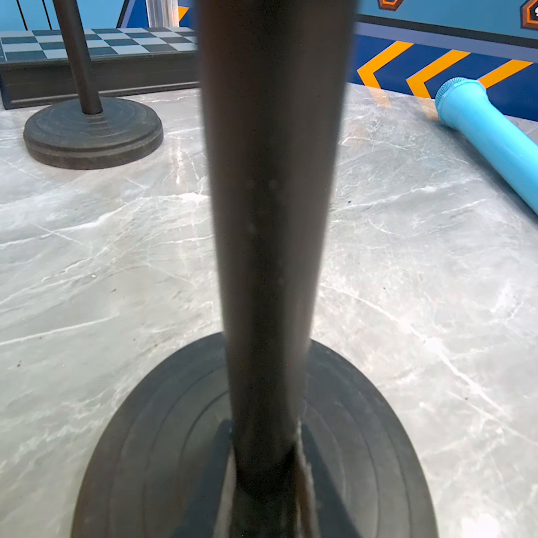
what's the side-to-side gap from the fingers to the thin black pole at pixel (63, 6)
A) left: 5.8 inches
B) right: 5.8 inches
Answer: A
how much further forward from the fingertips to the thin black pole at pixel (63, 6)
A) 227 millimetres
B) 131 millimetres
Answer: A
